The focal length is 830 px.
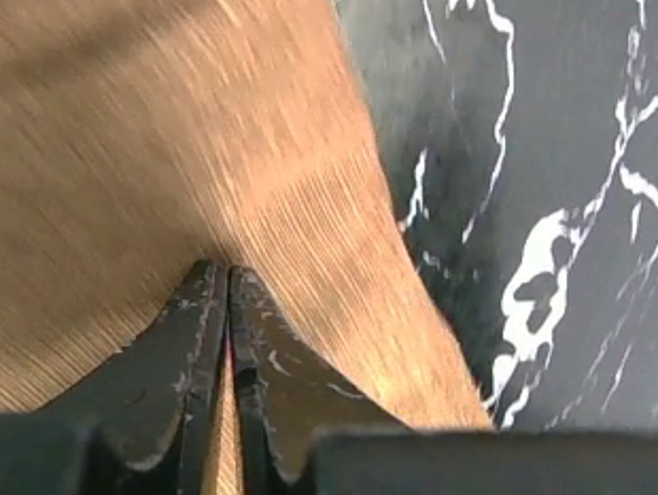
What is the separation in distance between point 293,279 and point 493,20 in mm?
67

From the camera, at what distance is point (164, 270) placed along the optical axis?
143mm

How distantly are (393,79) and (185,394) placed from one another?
0.095 metres

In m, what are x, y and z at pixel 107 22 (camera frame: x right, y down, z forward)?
(-0.033, -0.034, 0.119)

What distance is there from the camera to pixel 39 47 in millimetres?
117

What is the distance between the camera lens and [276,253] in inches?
6.26

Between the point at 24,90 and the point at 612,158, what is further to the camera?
the point at 612,158

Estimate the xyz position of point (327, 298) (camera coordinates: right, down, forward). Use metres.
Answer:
(-0.001, 0.010, 0.176)

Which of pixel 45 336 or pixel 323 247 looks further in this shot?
pixel 323 247

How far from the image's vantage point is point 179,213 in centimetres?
13.9

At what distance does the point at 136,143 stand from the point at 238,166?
0.020m

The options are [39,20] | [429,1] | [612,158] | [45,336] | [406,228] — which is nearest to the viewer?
[39,20]

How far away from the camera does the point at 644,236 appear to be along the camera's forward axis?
0.789 ft

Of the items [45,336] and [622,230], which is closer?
[45,336]

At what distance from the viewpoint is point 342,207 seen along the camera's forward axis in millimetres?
167

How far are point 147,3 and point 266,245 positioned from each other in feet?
0.173

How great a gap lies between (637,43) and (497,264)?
2.44 inches

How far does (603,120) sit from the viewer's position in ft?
0.679

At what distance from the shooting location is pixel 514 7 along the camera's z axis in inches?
6.85

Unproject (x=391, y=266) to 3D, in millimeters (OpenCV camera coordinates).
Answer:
(13, 4, 183)

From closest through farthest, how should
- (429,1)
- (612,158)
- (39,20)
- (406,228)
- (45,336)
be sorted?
(39,20) → (45,336) → (429,1) → (406,228) → (612,158)

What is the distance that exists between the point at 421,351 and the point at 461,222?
0.032 metres

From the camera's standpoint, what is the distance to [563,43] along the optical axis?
187 millimetres
